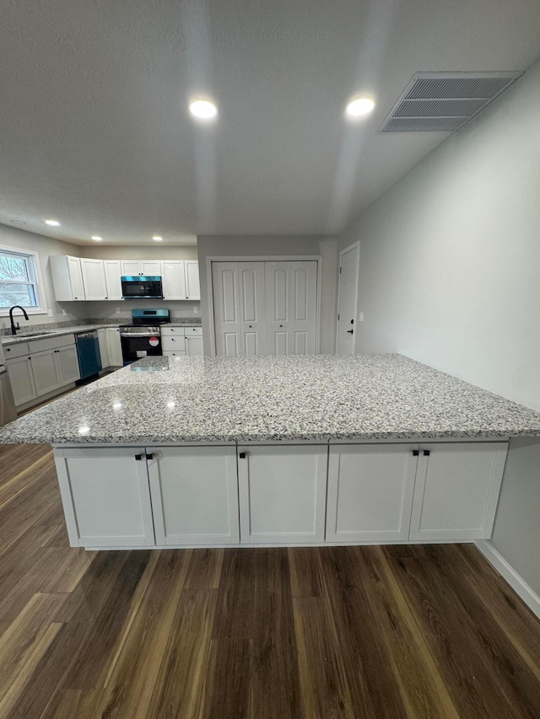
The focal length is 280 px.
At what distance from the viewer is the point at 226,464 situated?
137 centimetres

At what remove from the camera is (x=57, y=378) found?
4.07m

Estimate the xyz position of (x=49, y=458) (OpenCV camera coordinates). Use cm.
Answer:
(-200, 89, 256)

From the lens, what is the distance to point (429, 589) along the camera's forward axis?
1377 mm

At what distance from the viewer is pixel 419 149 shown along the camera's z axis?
1.92 metres

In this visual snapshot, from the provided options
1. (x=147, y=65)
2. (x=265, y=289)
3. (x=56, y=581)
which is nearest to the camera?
(x=147, y=65)

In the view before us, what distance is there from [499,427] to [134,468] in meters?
1.62

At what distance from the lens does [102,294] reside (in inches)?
204

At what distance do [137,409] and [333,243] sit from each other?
159 inches

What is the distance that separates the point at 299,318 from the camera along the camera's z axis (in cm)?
473

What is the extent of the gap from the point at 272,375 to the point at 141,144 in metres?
1.71

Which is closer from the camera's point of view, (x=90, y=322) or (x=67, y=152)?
(x=67, y=152)

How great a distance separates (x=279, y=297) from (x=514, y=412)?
147 inches

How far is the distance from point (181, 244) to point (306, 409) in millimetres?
4944

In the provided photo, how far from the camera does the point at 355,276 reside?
3520mm

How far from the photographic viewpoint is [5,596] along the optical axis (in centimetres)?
138

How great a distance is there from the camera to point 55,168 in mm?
2141

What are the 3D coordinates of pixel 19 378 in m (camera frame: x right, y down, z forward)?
(-3.04, 0.24, 3.44)

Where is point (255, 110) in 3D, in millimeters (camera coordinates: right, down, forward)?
(-79, -1332, 1515)

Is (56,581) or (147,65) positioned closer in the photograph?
(147,65)

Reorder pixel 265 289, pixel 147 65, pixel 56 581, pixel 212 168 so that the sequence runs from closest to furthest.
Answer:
pixel 147 65 < pixel 56 581 < pixel 212 168 < pixel 265 289

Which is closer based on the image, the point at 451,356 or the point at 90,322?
the point at 451,356

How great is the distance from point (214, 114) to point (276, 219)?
2077 millimetres
